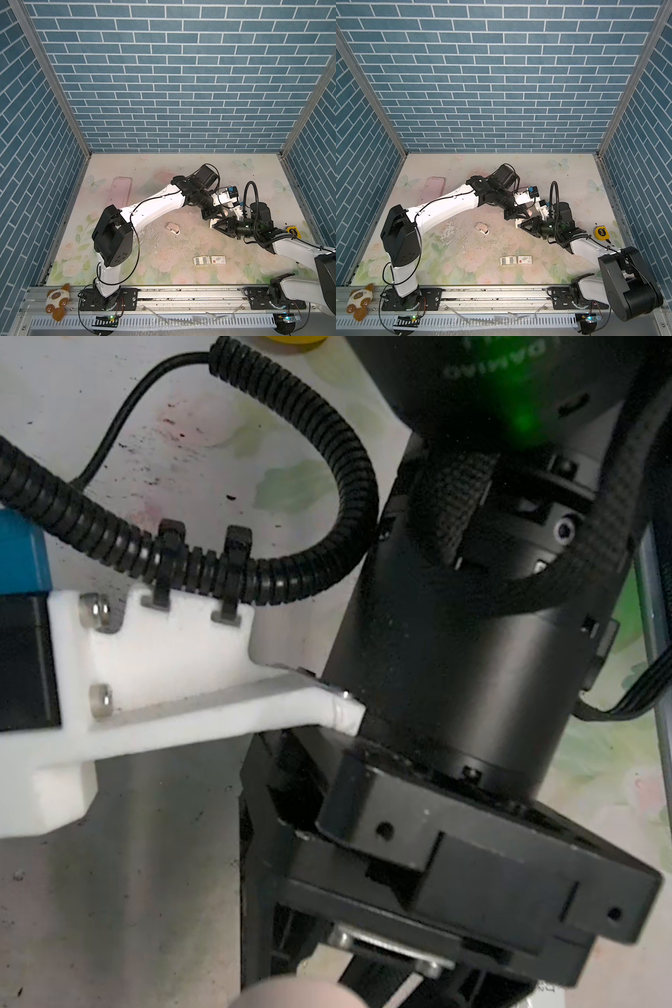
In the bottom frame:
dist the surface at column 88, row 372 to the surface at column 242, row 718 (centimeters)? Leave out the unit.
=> 27.9
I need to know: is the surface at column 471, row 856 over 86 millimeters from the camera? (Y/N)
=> Y.
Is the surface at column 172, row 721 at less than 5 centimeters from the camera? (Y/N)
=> N.
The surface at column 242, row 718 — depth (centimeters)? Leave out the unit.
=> 12.9
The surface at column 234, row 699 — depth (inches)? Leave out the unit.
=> 5.2
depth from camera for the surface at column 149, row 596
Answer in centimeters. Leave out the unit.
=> 14.3
